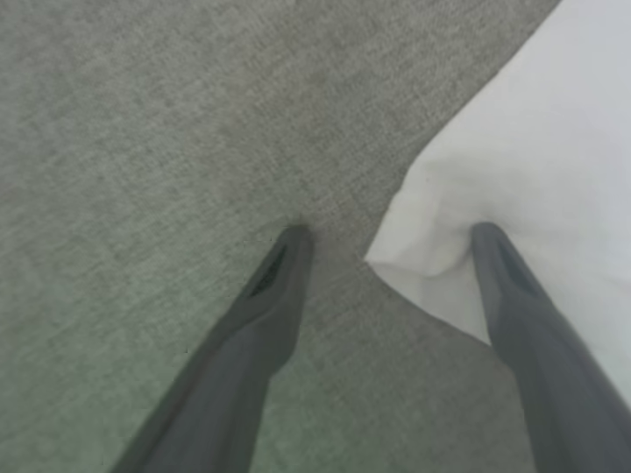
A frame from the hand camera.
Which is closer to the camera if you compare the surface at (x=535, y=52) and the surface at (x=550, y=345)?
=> the surface at (x=550, y=345)
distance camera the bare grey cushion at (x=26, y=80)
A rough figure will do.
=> ~104mm
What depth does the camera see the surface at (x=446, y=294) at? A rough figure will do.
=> ~93mm
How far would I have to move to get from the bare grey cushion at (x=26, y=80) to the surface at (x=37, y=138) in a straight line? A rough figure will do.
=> ~13mm
